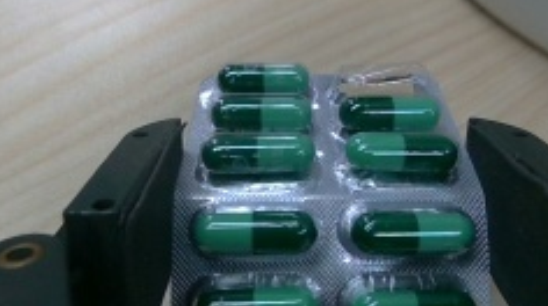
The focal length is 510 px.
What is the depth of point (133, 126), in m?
0.144
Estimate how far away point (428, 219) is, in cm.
8.3
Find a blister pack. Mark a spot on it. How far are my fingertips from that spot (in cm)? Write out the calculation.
Where the fingertips would meet: at (326, 151), depth ~ 11.4 cm
Blister pack: at (333, 281), depth ~ 8.1 cm
Ahead = object depth - fingertip depth = 8.1 - 11.4 = -3.3 cm
Right of the fingertips ~ -0.2 cm
Down from the fingertips ~ 1.9 cm
Total distance = sqrt(ahead**2 + right**2 + down**2) = sqrt((-3.3)**2 + (-0.2)**2 + 1.9**2) = 3.8 cm
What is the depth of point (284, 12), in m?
0.167
